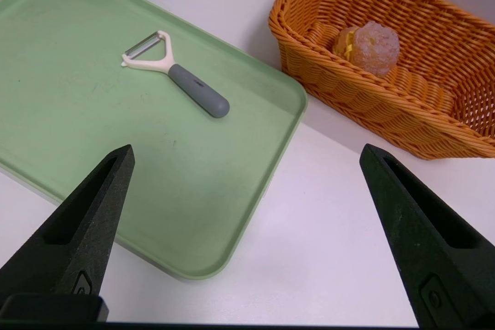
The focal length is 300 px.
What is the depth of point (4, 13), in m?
0.35
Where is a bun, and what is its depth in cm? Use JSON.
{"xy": [371, 46], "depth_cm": 34.0}
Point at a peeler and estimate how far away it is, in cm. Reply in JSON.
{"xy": [174, 68], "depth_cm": 34.1}
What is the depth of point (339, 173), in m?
0.34
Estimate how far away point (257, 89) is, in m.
0.37
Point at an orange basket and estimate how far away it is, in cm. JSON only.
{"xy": [383, 110], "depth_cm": 32.4}
